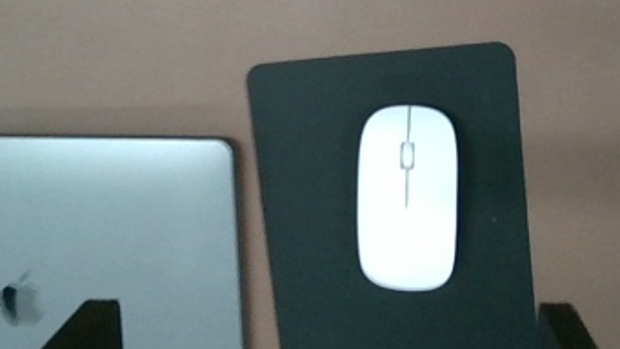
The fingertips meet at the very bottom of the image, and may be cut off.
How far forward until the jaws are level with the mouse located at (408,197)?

About 24.7 cm.

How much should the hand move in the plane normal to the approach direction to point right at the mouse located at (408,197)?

Right 3.0 cm, down 3.2 cm.

